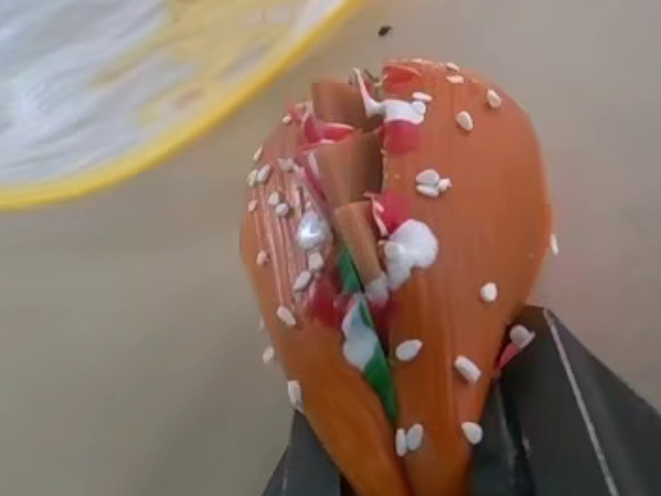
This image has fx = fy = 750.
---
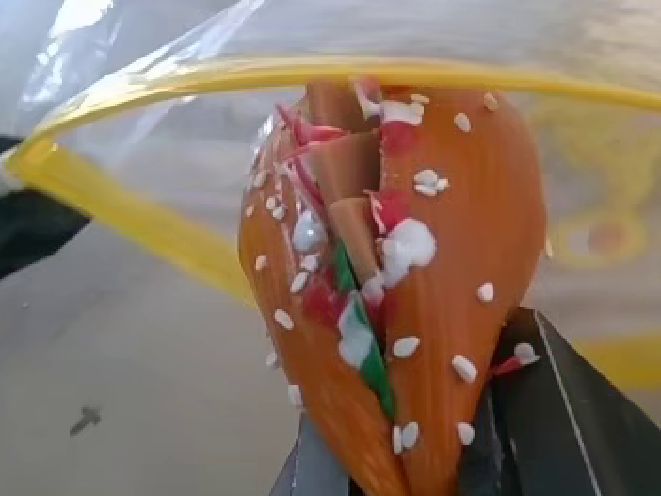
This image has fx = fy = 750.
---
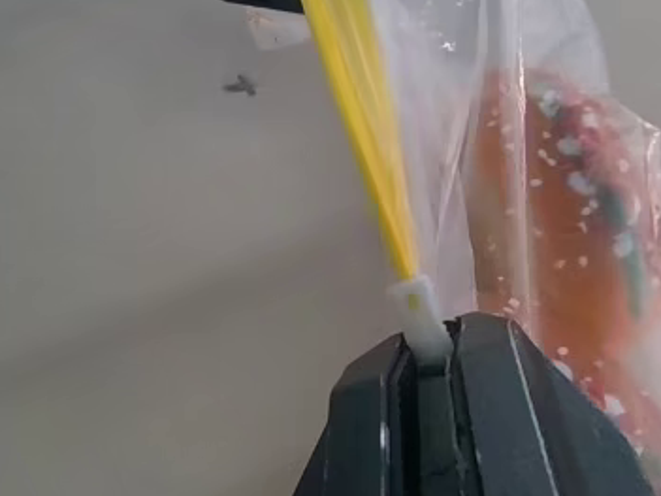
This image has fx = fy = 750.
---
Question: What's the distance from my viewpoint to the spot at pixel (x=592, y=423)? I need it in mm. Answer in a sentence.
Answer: That's 66 millimeters.

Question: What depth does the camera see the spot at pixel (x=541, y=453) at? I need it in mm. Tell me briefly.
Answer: 63 millimeters or so.

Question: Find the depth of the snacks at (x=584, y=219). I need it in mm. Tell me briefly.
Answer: Maybe 139 millimeters.

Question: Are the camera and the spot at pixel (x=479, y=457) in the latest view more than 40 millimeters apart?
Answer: yes

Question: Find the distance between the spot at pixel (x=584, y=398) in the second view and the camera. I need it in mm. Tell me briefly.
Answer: 66 millimeters.

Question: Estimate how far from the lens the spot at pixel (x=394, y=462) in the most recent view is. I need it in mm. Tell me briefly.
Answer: Estimated at 68 millimeters.

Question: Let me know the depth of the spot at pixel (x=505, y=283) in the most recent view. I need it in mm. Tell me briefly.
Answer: 135 millimeters.

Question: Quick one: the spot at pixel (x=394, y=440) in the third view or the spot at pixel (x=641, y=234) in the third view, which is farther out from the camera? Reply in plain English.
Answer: Looks like the spot at pixel (x=641, y=234) in the third view.

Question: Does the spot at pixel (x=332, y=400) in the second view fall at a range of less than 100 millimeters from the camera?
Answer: yes

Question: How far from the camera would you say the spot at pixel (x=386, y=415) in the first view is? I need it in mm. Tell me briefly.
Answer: Somewhere near 66 millimeters.

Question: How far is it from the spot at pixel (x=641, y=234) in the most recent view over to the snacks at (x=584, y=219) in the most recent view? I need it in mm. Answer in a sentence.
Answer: The distance is about 12 millimeters.

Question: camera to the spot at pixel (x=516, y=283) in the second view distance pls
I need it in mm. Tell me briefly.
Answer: Roughly 77 millimeters.

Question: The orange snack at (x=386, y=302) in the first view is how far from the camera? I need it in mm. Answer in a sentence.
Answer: Its depth is about 69 millimeters.

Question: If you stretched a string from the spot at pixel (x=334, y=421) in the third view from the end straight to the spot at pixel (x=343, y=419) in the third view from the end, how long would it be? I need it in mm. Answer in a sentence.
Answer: It's about 1 millimeter.

